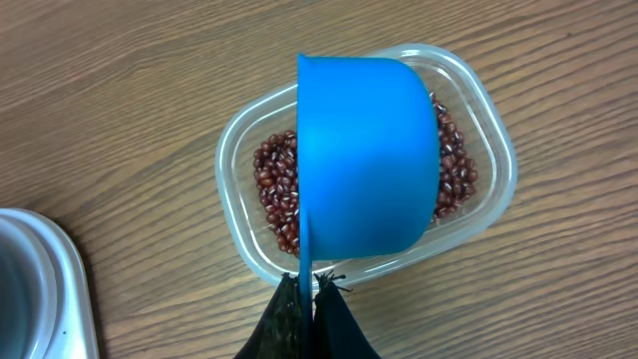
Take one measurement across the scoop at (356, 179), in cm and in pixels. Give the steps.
Physical size: about 4.6 cm
Edge pixels: (299, 180), (438, 178)
Size in pixels = sqrt((438 - 299)^2 + (180 - 178)^2) = 139 px
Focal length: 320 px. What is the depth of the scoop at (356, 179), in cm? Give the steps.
Depth = focal length * physical size / size in pixels = 320 * 4.6 / 139 = 10.6 cm
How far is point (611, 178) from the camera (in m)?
0.23
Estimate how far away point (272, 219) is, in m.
0.21
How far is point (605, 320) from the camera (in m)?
0.21
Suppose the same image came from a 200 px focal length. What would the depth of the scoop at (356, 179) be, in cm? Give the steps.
Depth = focal length * physical size / size in pixels = 200 * 4.6 / 139 = 6.6 cm
